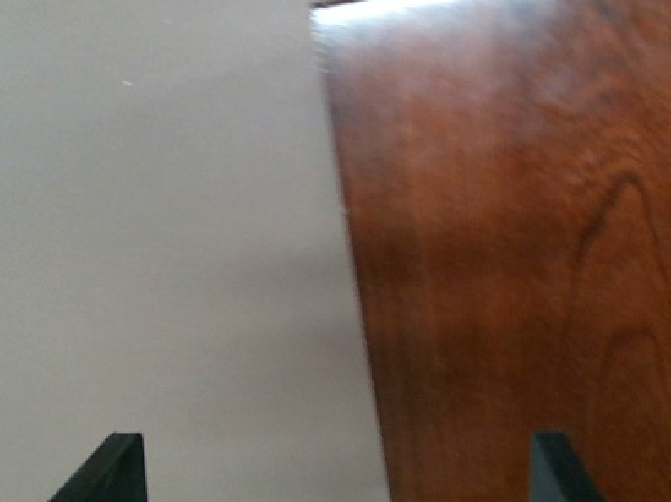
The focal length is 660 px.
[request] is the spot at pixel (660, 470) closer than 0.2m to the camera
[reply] No.
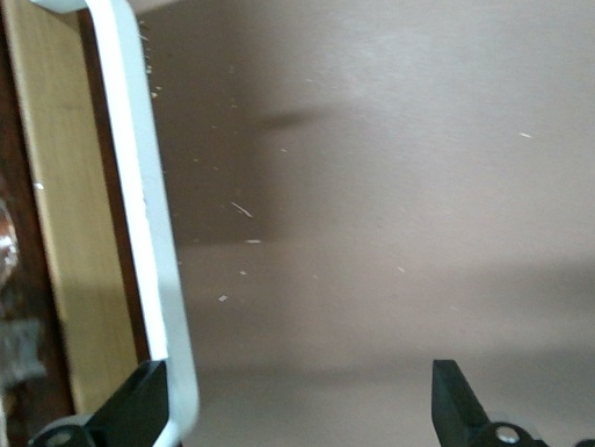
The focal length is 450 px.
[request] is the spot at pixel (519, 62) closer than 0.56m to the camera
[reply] Yes.
